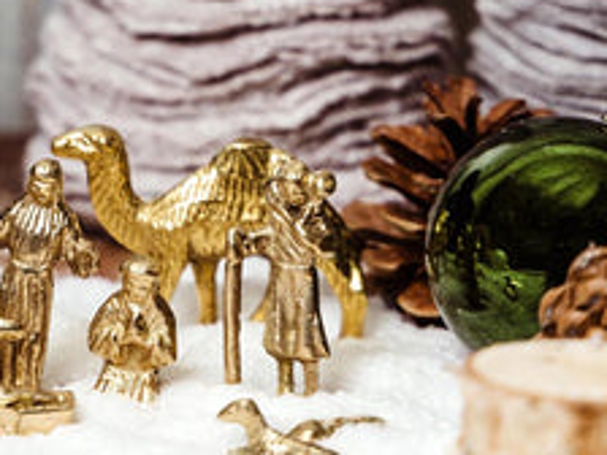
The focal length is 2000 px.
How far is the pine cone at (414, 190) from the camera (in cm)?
73.0
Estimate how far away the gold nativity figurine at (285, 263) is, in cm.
63.9
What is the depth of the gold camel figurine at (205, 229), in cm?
69.0
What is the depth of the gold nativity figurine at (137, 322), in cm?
63.2
